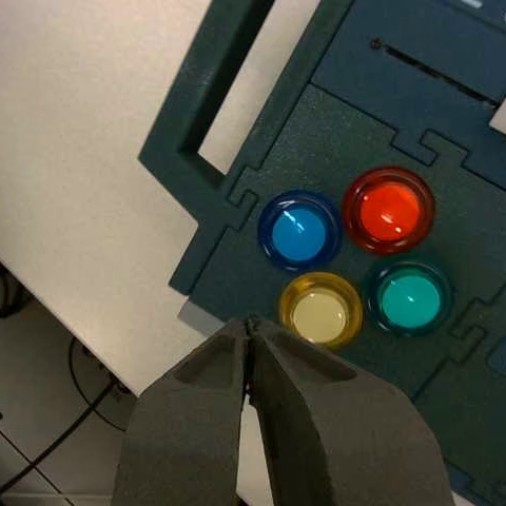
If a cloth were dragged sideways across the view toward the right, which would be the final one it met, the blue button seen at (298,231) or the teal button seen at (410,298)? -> The teal button
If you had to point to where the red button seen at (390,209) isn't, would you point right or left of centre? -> Left
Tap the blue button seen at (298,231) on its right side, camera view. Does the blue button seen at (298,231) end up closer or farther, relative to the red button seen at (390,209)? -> Farther
